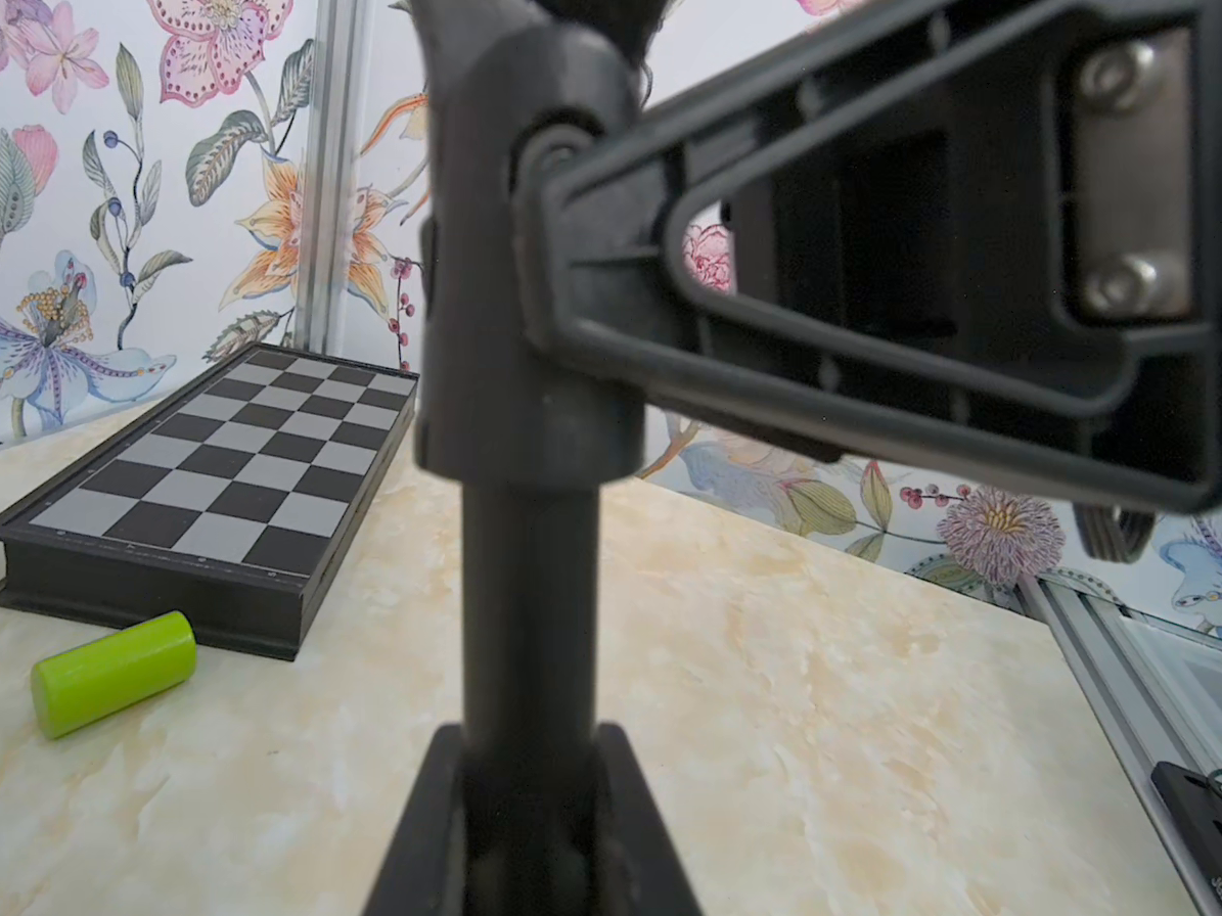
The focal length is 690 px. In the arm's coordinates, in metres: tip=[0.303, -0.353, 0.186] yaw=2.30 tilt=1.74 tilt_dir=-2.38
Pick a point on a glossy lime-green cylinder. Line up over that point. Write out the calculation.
Glossy lime-green cylinder: at (112, 670)
Spot straight below the gripper: below the picture
Error right in the picture ≈ -0.154 m
Error up in the picture ≈ 0.167 m
Picture right, in the arm's axes = (cos(yaw), sin(yaw)) = (cos(2.30), sin(2.30)) = (-0.666, 0.746)
Picture up, in the arm's axes = (-sin(yaw), cos(yaw)) = (-0.746, -0.666)
Move = error right × picture right + error up × picture up = -0.154 × (-0.666, 0.746) + 0.167 × (-0.746, -0.666) = (-0.022, -0.226) m
Target = tip + move = (0.303, -0.353) + (-0.022, -0.226) = (0.281, -0.579) m
Length of the move = √((-0.022)² + (-0.226)²) = 0.227 m
Lined up already (within 0.02 m)? 0.227 ≥ 0.02, so no
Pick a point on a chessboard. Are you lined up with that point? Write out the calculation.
Chessboard: at (242, 482)
Spot straight below the gripper: below the picture
Error right in the picture ≈ -0.156 m
Error up in the picture ≈ 0.303 m
Picture right, in the arm's axes = (cos(yaw), sin(yaw)) = (cos(2.30), sin(2.30)) = (-0.666, 0.746)
Picture up, in the arm's axes = (-sin(yaw), cos(yaw)) = (-0.746, -0.666)
Move = error right × picture right + error up × picture up = -0.156 × (-0.666, 0.746) + 0.303 × (-0.746, -0.666) = (-0.122, -0.318) m
Target = tip + move = (0.303, -0.353) + (-0.122, -0.318) = (0.181, -0.671) m
Length of the move = √((-0.122)² + (-0.318)²) = 0.341 m
Lined up (within 0.02 m)? 0.341 ≥ 0.02, so no
